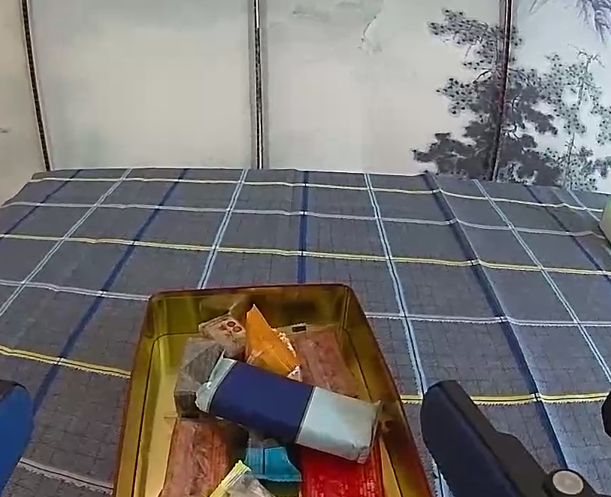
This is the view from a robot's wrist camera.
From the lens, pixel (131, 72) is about 0.840 meters away.
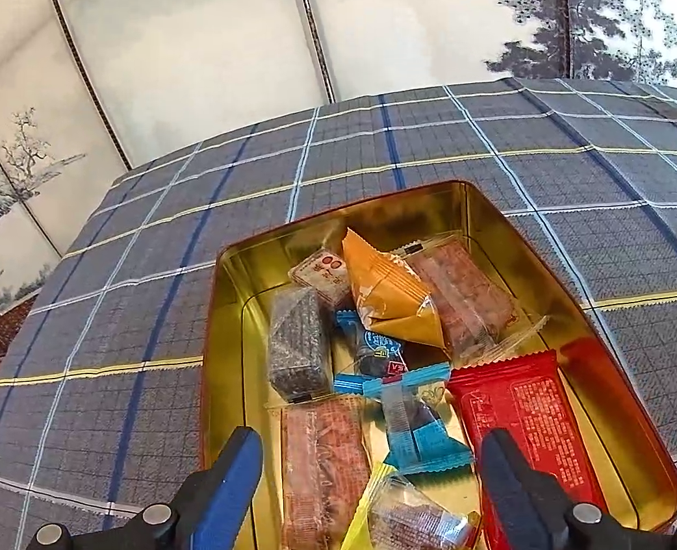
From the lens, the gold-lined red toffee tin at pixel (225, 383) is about 0.199 meters away.
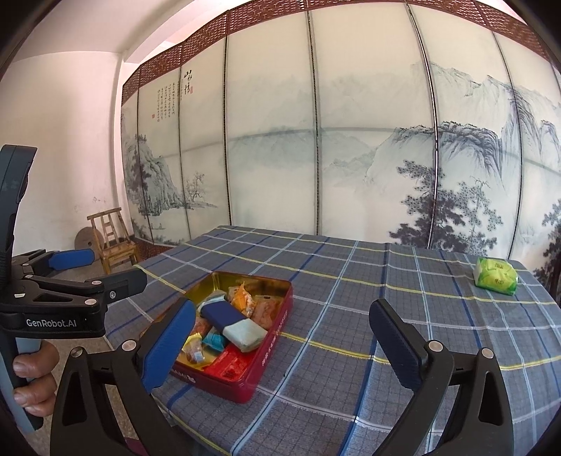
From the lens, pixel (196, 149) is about 1.183 meters away.
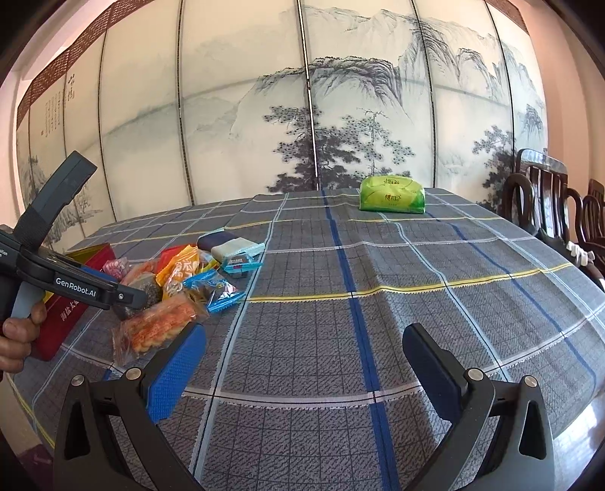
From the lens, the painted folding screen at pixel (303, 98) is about 0.659 meters away.
